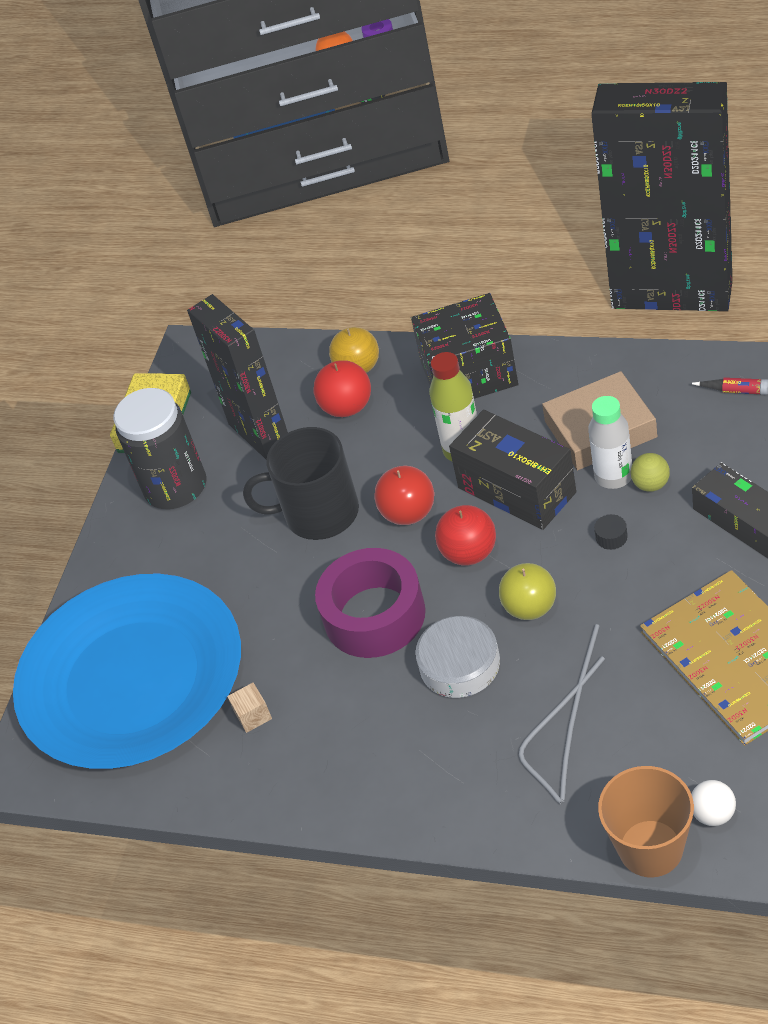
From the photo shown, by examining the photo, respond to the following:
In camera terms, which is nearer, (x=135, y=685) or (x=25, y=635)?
(x=135, y=685)

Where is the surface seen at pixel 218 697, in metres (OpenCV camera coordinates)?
(-0.174, 0.195, 1.758)

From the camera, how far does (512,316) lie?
3.395 meters

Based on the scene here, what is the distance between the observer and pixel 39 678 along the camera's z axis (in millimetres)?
1825

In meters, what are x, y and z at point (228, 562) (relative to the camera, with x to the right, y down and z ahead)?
(-0.177, 0.057, 1.902)

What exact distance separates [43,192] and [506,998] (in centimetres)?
231.1

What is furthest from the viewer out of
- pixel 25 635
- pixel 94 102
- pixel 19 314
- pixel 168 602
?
pixel 94 102

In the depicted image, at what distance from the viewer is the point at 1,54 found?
14.349 ft

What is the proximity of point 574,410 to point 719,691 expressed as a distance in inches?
15.90

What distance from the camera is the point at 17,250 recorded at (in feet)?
12.555

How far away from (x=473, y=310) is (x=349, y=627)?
45.0 cm

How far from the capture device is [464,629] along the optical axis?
1.739 meters

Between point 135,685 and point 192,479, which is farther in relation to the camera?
point 192,479

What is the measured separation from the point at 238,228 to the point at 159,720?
2.141m

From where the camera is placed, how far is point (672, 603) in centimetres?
175.6

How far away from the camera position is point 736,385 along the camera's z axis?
6.288ft

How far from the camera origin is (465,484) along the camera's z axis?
74.55 inches
